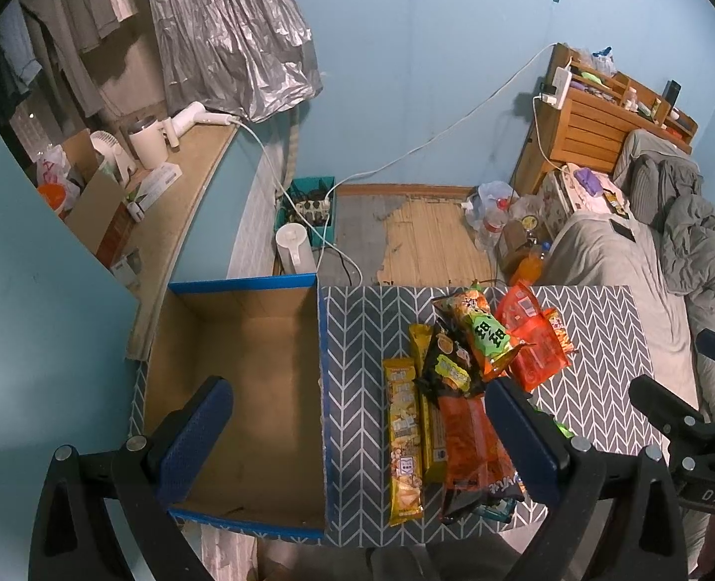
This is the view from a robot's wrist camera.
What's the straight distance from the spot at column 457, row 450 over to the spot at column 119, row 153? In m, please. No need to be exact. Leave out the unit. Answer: 0.94
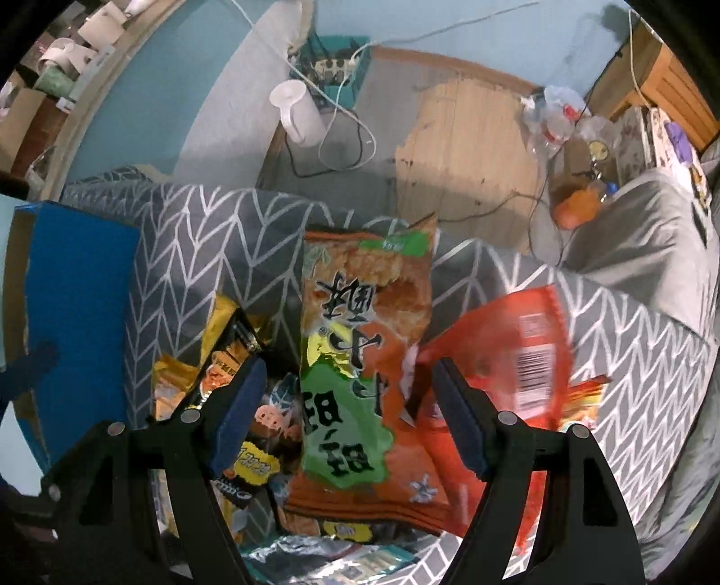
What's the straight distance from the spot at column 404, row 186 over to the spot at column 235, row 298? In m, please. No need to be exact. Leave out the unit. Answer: 0.82
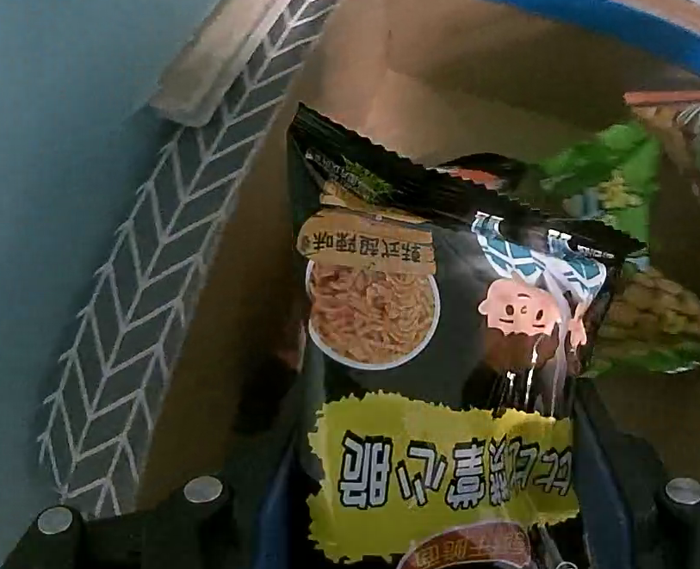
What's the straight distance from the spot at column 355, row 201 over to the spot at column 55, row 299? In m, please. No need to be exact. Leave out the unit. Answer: 0.25
